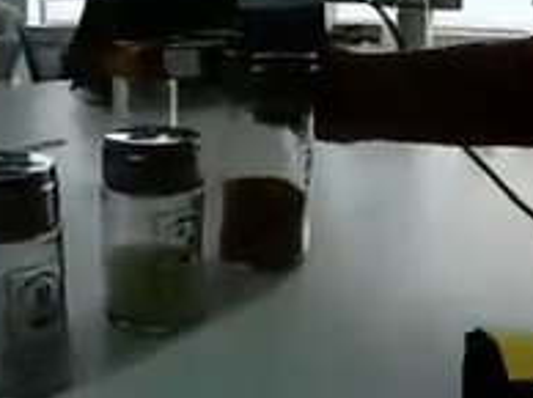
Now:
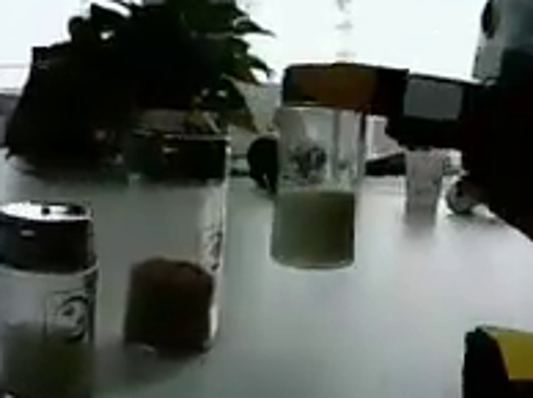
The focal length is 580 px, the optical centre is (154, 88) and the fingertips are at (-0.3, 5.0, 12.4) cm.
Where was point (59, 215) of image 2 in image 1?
[166, 138]
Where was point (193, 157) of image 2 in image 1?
[280, 75]
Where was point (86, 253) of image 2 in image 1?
[194, 174]
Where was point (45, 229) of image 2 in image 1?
[152, 152]
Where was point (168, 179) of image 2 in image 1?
[258, 98]
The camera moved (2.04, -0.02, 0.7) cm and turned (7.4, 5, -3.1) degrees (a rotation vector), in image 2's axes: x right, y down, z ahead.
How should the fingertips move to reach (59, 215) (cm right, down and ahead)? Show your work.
Same point in image 1: (166, 138)
Lens distortion: small
Without the rotation = (166, 138) rotated by (-7.4, -5, 3.1) degrees = (110, 214)
Shift in x = 110 - 59 = 51 px
Pixels from centre = 110 - 154 = -44 px
Depth = (focal length * move right - pixels from centre * move ahead) / shift = (580 * 2.04 - (-44) * 0.7) / 51 = (1183.2 - (-30.8)) / 51 = 1214 / 51 = 23.8 cm
Right of the camera: about -4.0 cm
Down from the camera: about 5.3 cm
From the fingertips = (right, down, depth) - fingertips = (-4.0, 5.3, 23.8) - (-0.3, 5.0, 12.4) = (-3.7, 0.3, 11.4) cm
If I closed now, would that point be between the fingertips? no
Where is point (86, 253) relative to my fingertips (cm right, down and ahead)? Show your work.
Same point in image 1: (194, 174)
Lens distortion: small
Without the rotation = (194, 174) rotated by (-7.4, -5, 3.1) degrees = (137, 253)
Shift in x = 137 - 86 = 51 px
Pixels from centre = 137 - 154 = -17 px
Depth = (focal length * move right - pixels from centre * move ahead) / shift = (580 * 2.04 - (-17) * 0.7) / 51 = (1183.2 - (-11.9)) / 51 = 1195.1 / 51 = 23.4 cm
Right of the camera: about -2.8 cm
Down from the camera: about 6.9 cm
From the fingertips = (right, down, depth) - fingertips = (-2.8, 6.9, 23.4) - (-0.3, 5.0, 12.4) = (-2.5, 1.9, 11.0) cm
If I closed now, would that point be between the fingertips? no
